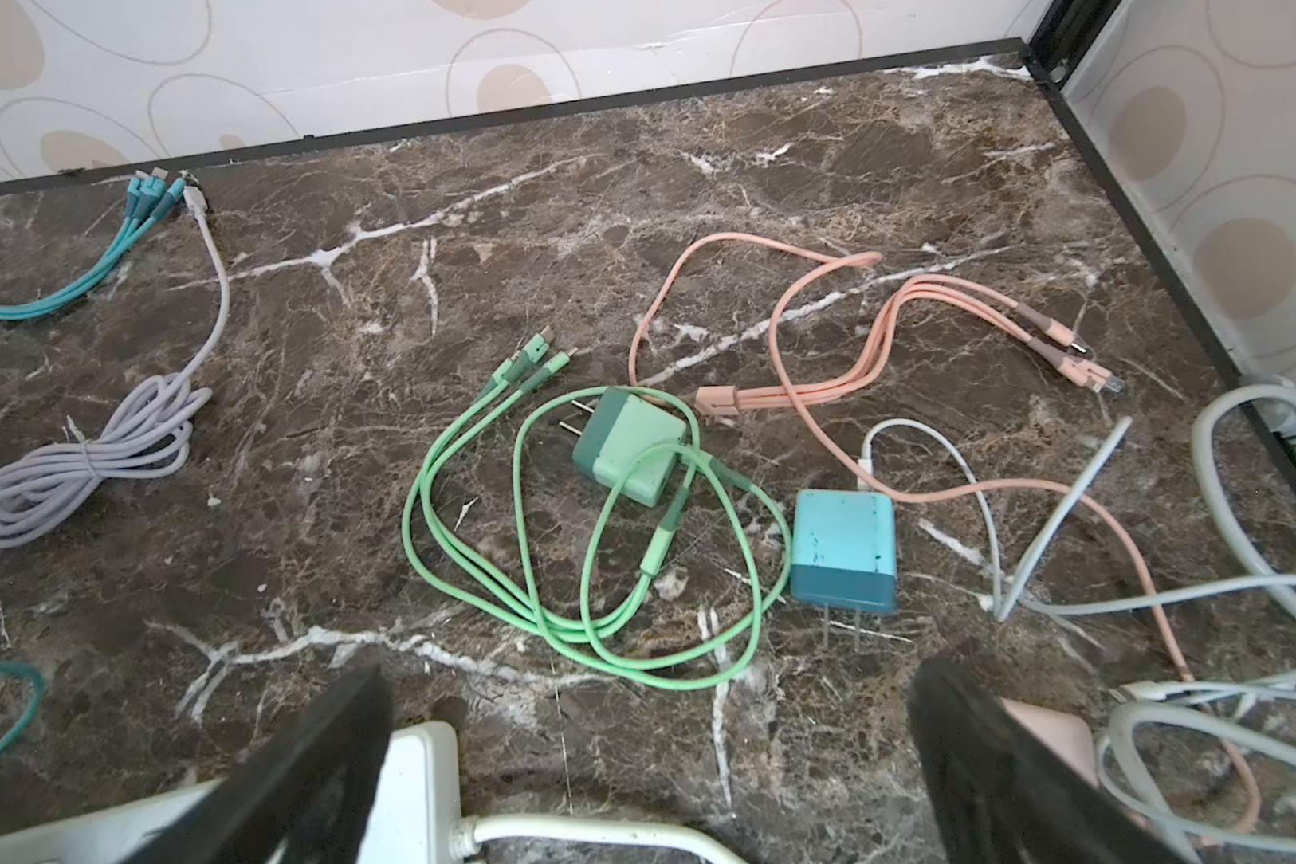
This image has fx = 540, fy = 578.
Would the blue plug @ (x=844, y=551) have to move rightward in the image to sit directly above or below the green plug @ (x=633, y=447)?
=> No
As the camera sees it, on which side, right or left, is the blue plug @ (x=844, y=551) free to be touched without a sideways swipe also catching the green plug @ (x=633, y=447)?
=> Right
